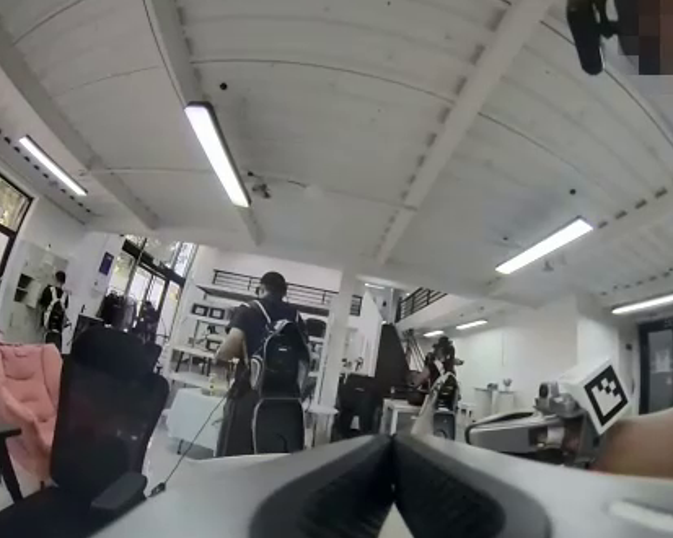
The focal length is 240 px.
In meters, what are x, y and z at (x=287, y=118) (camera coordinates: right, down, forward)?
(-0.413, -1.201, 1.882)

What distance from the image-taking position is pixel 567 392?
0.18 metres

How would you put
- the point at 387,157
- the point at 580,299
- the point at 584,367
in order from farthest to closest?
the point at 580,299
the point at 387,157
the point at 584,367

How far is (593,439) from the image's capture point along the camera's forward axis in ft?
0.42

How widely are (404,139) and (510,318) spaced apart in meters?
4.34

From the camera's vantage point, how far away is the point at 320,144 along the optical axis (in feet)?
6.81

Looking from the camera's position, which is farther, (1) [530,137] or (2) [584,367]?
(1) [530,137]

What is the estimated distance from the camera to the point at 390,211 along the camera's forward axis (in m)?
2.71

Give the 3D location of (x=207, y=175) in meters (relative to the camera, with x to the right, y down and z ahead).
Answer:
(-1.455, -1.076, 2.683)

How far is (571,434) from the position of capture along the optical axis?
145 millimetres

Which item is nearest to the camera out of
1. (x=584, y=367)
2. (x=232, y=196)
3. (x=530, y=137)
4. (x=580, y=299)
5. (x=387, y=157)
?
(x=584, y=367)

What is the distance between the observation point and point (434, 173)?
184.2cm

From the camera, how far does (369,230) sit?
3.18m

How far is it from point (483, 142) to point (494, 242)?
1.49m

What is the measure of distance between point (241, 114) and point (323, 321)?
234.1 cm

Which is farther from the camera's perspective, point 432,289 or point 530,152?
point 432,289

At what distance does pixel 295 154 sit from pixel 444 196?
1447 mm

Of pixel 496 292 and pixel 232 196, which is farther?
pixel 496 292

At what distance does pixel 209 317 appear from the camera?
10.191 ft

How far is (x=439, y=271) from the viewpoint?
3.77 m

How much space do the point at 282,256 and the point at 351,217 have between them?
1.35 metres

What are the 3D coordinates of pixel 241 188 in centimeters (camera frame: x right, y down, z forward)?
(-87.4, -75.1, 226.0)

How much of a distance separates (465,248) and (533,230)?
0.91m
